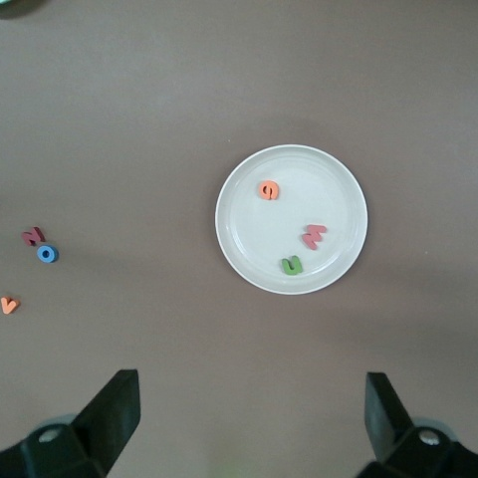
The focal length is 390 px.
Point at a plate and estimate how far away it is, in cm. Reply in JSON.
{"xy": [262, 228], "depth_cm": 52.6}
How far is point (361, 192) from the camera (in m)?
0.490
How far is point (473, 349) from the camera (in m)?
0.551
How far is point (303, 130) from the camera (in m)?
0.500
